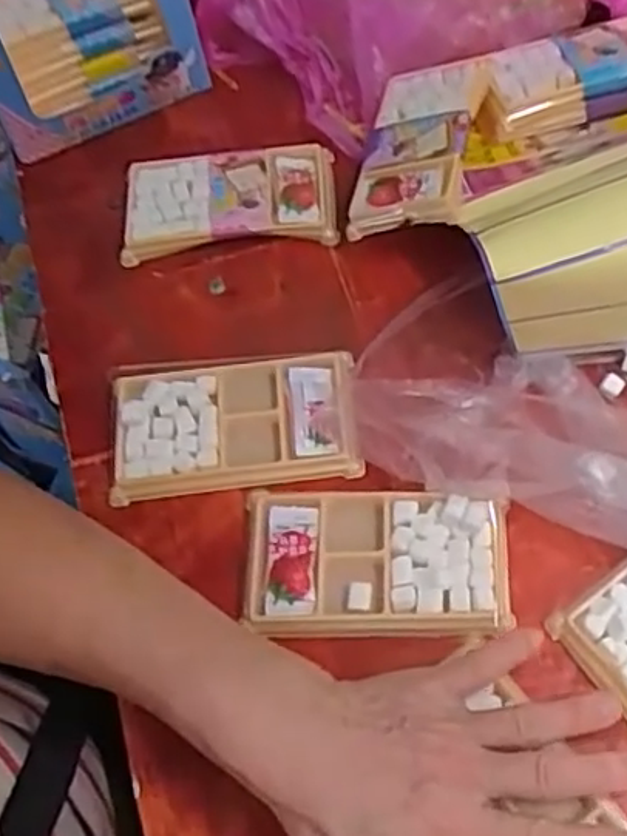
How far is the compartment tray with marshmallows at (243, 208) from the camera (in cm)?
57.0
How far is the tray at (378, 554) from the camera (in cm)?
45.3
